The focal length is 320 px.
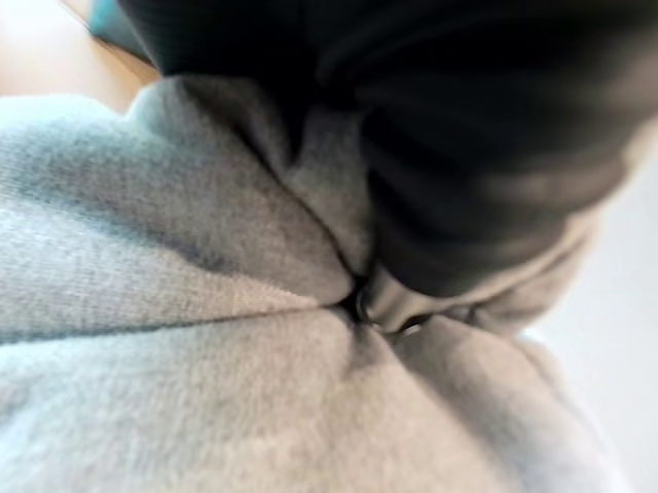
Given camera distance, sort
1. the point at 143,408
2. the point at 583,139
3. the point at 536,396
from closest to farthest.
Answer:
the point at 583,139 < the point at 143,408 < the point at 536,396

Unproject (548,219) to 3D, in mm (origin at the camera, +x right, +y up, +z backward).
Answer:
(41, 9, -62)

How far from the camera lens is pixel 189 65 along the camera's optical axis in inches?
2.74

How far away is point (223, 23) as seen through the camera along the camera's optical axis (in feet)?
0.209

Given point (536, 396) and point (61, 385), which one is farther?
point (536, 396)

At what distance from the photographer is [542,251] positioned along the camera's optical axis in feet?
0.232

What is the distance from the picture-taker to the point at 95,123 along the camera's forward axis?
0.218 feet

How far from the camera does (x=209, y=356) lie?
77 millimetres

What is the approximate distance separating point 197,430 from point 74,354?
31mm

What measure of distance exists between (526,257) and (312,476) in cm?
7.2

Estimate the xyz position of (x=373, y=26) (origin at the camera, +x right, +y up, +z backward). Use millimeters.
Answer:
(6, 36, -49)

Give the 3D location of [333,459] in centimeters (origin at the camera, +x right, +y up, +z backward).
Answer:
(-0.1, -4.9, -8.1)

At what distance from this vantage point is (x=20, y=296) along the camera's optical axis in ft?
0.211

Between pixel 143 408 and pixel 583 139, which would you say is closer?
pixel 583 139

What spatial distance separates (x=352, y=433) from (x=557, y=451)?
0.059 m

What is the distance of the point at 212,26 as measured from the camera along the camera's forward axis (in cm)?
6.5

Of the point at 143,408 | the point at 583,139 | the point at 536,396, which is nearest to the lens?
the point at 583,139

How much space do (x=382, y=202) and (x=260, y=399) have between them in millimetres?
56

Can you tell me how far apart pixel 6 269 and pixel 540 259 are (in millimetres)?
112

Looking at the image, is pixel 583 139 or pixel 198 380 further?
pixel 198 380

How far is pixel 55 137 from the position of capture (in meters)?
0.065

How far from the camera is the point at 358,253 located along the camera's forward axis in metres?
0.075

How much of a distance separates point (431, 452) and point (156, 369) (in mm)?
73
